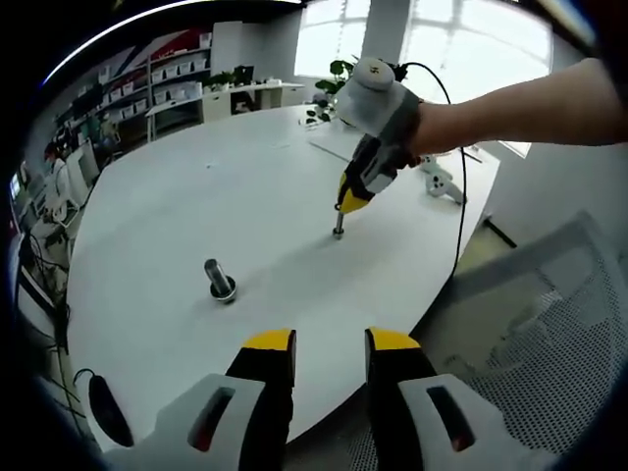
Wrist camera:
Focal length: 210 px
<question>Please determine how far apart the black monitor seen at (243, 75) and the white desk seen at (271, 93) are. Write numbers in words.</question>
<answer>Sixty-eight centimetres.</answer>
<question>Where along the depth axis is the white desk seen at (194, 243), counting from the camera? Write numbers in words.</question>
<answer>Thirty centimetres.</answer>
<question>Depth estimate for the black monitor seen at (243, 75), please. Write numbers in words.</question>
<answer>Two hundred fifty-nine centimetres.</answer>
